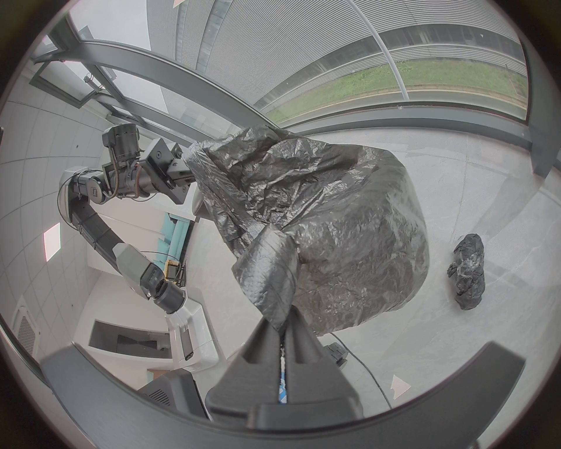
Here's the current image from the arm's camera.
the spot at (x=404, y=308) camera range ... 30 centimetres.
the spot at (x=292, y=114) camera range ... 83 centimetres.
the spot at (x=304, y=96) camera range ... 63 centimetres.
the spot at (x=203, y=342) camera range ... 27 centimetres.
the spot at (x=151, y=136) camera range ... 236 centimetres.
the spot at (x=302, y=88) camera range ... 58 centimetres.
